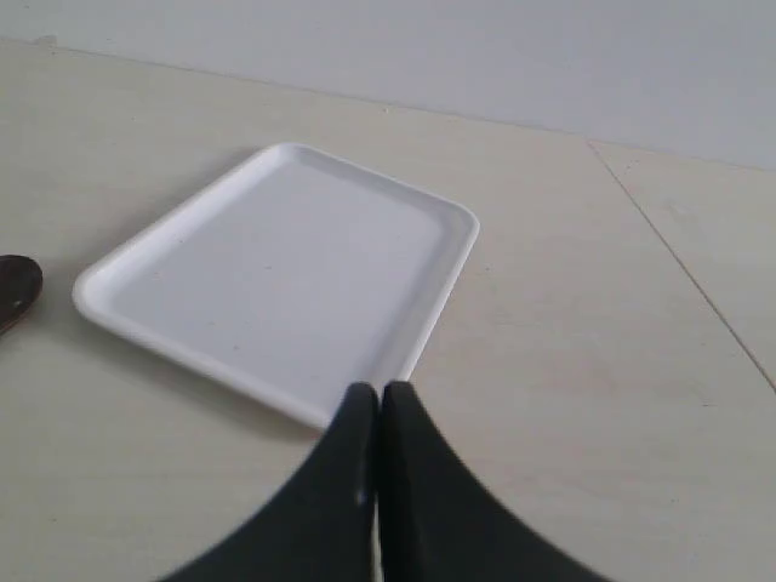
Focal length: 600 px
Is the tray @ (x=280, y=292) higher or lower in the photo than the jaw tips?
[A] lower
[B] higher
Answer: B
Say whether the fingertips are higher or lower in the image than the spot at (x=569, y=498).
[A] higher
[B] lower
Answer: A
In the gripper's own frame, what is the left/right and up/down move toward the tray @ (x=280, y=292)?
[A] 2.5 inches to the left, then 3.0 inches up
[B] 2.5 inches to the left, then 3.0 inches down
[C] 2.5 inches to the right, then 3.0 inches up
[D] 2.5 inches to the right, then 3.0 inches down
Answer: B
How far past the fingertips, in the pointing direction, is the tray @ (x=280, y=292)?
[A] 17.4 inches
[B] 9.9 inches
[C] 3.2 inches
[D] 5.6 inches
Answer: B
